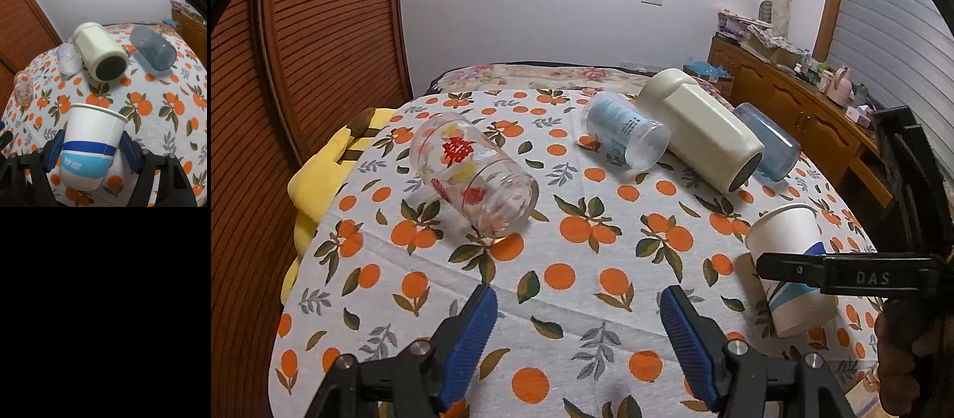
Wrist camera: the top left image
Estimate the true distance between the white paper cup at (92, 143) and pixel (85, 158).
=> approx. 15 mm
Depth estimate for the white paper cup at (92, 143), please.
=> approx. 81 mm
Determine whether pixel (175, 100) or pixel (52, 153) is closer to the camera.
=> pixel (52, 153)
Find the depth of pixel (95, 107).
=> approx. 89 mm
